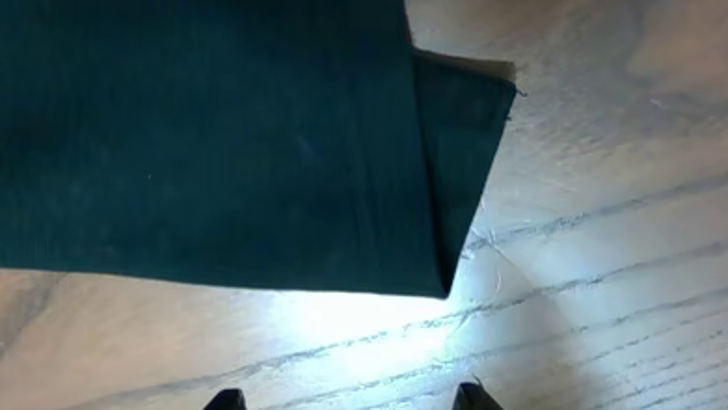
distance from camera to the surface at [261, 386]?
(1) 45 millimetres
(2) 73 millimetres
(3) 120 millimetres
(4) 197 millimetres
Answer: (4) 197 millimetres
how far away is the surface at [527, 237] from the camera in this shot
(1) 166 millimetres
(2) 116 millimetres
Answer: (1) 166 millimetres
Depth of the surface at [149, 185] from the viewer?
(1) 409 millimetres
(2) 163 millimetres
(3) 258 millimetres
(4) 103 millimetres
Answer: (2) 163 millimetres
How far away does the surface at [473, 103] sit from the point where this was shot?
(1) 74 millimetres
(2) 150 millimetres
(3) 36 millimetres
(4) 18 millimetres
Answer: (2) 150 millimetres
